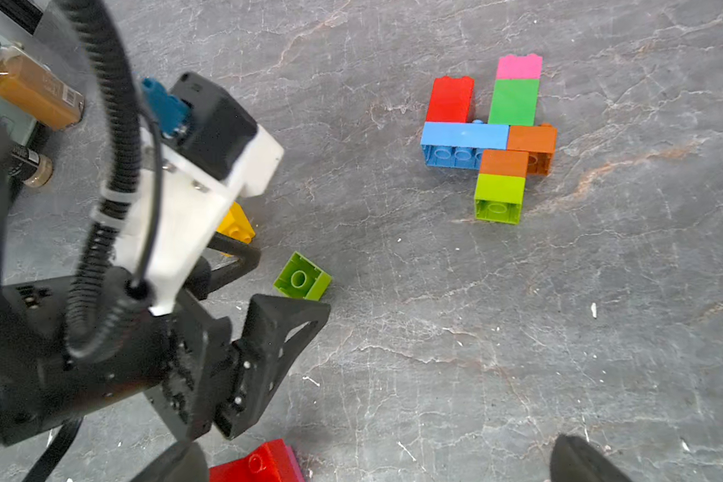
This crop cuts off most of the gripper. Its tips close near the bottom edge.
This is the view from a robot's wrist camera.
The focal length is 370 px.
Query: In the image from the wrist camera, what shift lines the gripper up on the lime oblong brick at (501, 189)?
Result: 8.3cm right, 0.5cm up
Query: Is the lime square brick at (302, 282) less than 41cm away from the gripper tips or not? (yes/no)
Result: yes
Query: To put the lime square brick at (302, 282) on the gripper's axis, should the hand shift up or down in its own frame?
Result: down
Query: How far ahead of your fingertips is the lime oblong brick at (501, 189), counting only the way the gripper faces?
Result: about 18.4cm
